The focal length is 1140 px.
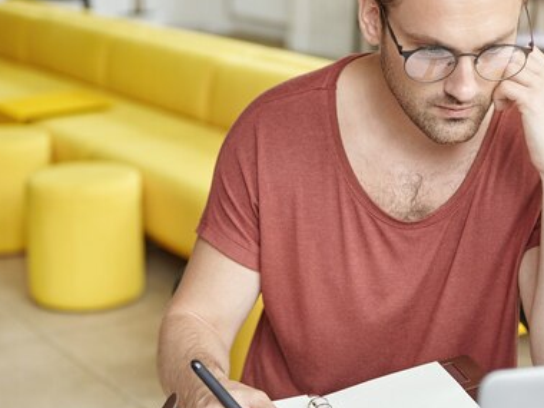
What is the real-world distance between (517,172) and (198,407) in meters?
0.60

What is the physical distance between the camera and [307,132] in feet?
5.46

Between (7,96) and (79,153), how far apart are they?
117cm

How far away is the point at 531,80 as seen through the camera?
4.94 feet

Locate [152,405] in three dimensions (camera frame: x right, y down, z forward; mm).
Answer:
(-340, 575, 3244)

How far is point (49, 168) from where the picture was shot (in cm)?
425

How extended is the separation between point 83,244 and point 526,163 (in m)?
2.58

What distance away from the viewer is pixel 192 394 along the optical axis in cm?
139

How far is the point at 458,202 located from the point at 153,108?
3.97 m

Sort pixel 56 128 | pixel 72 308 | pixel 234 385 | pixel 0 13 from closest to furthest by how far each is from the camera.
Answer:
pixel 234 385, pixel 72 308, pixel 56 128, pixel 0 13

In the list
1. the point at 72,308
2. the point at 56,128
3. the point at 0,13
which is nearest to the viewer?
the point at 72,308

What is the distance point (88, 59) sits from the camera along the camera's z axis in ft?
19.7

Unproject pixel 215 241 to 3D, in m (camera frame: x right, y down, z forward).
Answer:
(-0.08, 0.05, 1.66)

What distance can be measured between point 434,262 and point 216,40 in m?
4.03

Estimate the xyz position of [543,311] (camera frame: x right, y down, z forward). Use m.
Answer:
(0.37, 0.15, 1.53)

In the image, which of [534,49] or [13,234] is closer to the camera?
[534,49]

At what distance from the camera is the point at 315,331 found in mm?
1654

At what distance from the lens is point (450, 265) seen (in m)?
1.60

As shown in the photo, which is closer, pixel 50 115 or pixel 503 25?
pixel 503 25

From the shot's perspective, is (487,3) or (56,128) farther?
(56,128)

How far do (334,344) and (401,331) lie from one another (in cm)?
10

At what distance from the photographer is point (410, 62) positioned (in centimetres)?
144

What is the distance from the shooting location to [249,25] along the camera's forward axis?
11.6 meters
